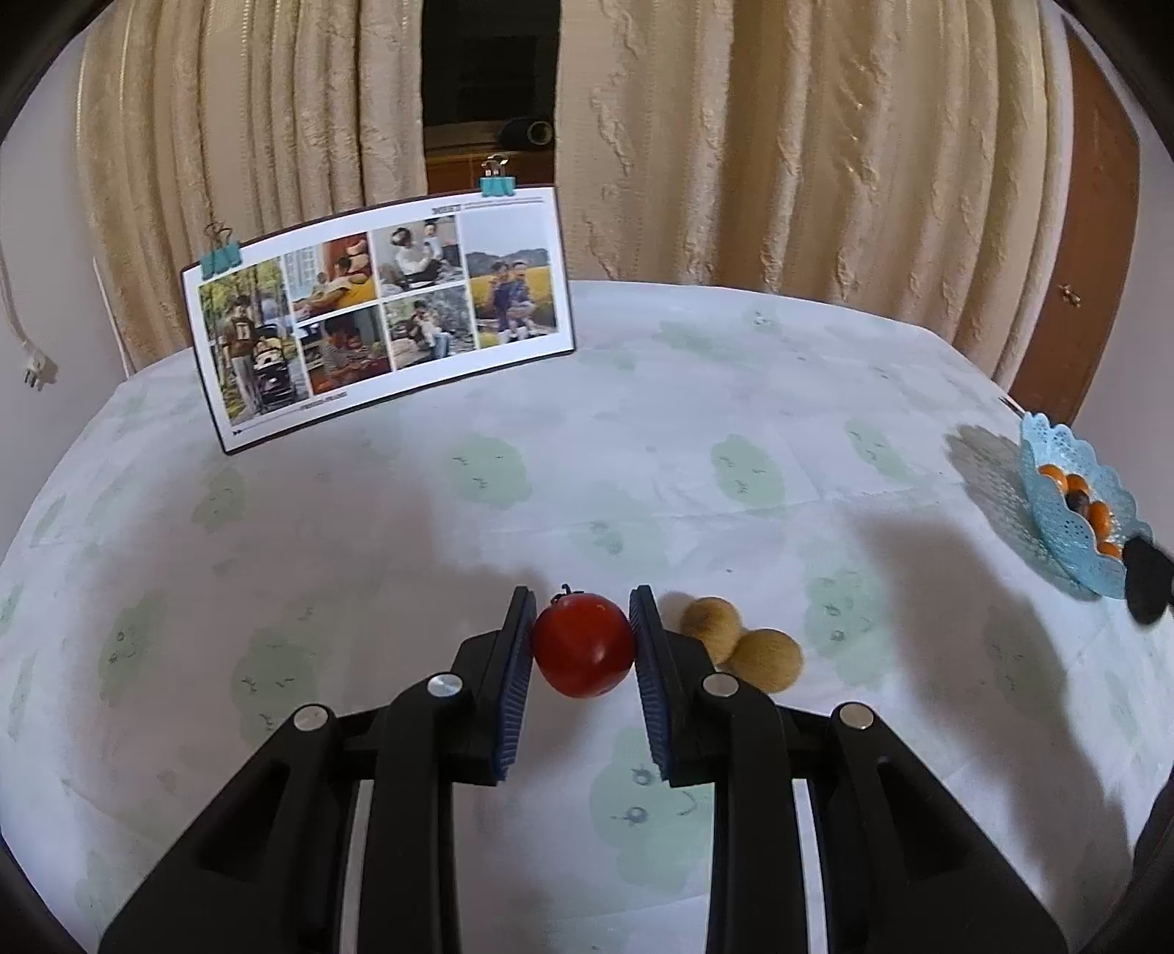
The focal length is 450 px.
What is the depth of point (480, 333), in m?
0.32
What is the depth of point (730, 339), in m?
0.40
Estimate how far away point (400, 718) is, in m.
0.06
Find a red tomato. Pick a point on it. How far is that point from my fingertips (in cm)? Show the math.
Where the fingertips would meet: at (581, 602), depth: about 13.1 cm
Red tomato: at (585, 647), depth: about 10.5 cm
Ahead = object depth - fingertip depth = 10.5 - 13.1 = -2.6 cm
Right of the fingertips: about 0.1 cm
Down from the fingertips: about 0.5 cm
Total distance = sqrt(ahead^2 + right^2 + down^2) = sqrt((-2.6)^2 + 0.1^2 + 0.5^2) = 2.6 cm
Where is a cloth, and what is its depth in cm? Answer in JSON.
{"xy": [813, 465], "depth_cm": 26.8}
